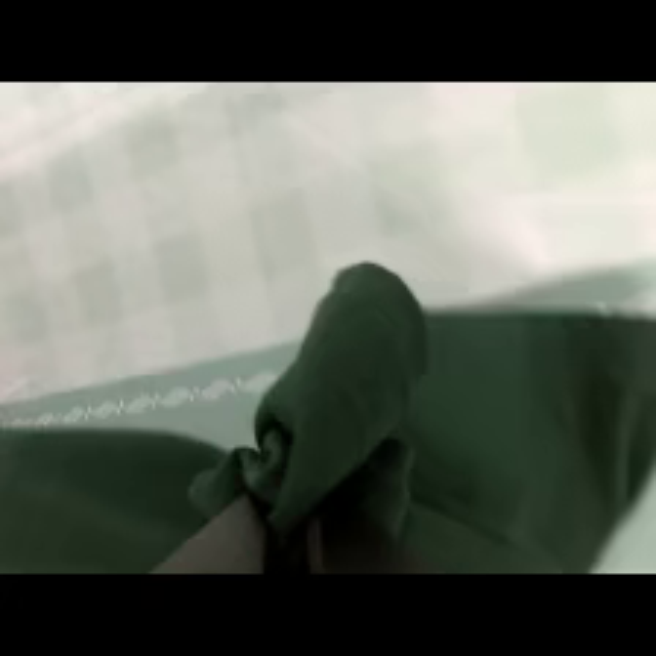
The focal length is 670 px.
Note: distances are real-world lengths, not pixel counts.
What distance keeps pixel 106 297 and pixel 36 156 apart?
0.12 meters

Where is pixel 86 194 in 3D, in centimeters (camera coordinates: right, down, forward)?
(-13.8, -11.8, 46.6)

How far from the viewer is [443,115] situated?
0.33m

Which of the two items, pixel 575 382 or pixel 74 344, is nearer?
pixel 575 382

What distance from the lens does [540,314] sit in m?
0.32

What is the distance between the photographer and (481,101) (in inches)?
12.45

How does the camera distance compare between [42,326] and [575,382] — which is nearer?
[575,382]

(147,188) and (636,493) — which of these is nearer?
(636,493)

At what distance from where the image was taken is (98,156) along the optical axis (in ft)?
1.50

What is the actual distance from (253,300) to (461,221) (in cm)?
13.2

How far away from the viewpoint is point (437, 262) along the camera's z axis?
1.112ft

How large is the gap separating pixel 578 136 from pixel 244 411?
236 millimetres

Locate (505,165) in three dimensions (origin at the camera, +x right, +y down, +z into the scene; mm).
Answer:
(103, -93, 315)

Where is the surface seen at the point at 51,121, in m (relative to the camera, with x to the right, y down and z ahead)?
(-0.166, -0.173, 0.480)

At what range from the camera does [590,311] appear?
305 millimetres

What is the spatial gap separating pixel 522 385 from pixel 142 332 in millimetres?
250

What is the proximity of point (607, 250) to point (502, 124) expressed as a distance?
0.248ft

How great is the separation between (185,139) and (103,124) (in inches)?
2.93

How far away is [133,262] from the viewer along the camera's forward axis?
1.465 feet

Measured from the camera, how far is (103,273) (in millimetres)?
462

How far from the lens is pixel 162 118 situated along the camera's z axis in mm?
424
